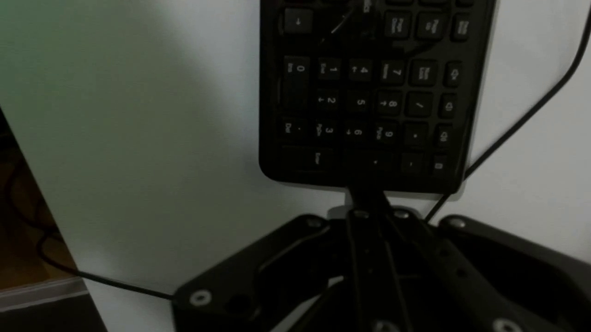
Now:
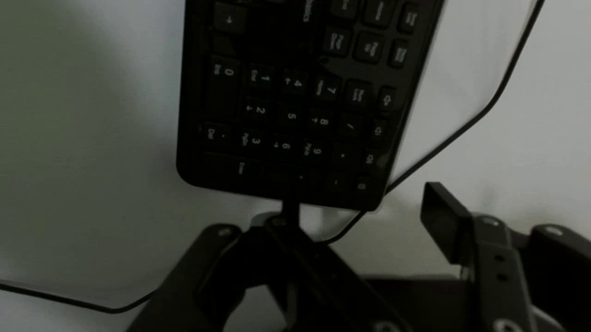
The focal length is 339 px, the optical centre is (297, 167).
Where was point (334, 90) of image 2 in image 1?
[400, 72]
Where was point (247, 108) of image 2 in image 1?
[319, 99]
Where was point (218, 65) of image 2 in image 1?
[290, 64]
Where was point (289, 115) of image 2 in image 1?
[358, 101]
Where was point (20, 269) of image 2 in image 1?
[133, 270]
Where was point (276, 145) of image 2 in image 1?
[348, 132]
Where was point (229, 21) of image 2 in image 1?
[298, 23]
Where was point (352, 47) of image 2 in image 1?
[413, 28]
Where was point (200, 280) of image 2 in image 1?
on the gripper
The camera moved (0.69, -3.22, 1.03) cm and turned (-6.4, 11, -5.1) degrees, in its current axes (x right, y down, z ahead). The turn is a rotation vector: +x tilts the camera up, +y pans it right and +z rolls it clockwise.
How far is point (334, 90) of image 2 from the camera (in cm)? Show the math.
Match in image 1: (400, 72)
Lens distortion: small
With the camera's turn undone = (400, 72) rotated by (6.4, -11, 5.1) degrees = (344, 41)
Parallax in y = 41 - 90 = -49 px
Pixels from centre = 41 - 167 = -126 px
Depth = (focal length × move down - pixels from centre × move ahead) / parallax = (339 × (-3.22) - (-126) × 1.03) / (-49) = (-1091.58 - (-129.78)) / (-49) = -961.8 / (-49) = 19.6 cm
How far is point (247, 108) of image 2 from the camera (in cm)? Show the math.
Match in image 1: (319, 99)
Lens distortion: small
With the camera's turn undone = (319, 99) rotated by (6.4, -11, 5.1) degrees = (261, 57)
Parallax in y = 57 - 108 = -51 px
Pixels from centre = 57 - 167 = -110 px
Depth = (focal length × move down - pixels from centre × move ahead) / parallax = (339 × (-3.22) - (-110) × 1.03) / (-51) = (-1091.58 - (-113.3)) / (-51) = -978.28 / (-51) = 19.2 cm
